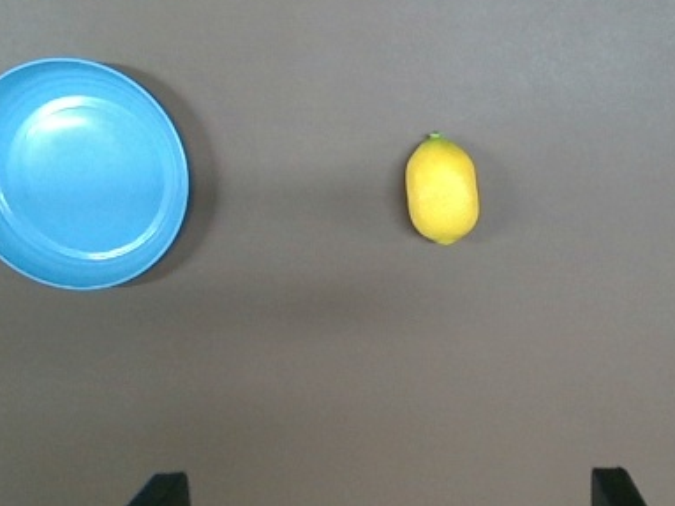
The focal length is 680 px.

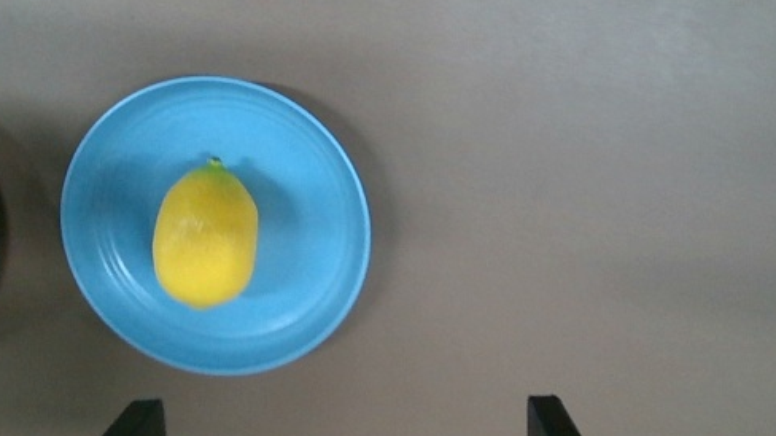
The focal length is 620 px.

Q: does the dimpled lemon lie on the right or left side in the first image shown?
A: Right.
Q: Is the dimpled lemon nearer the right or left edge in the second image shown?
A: Left.
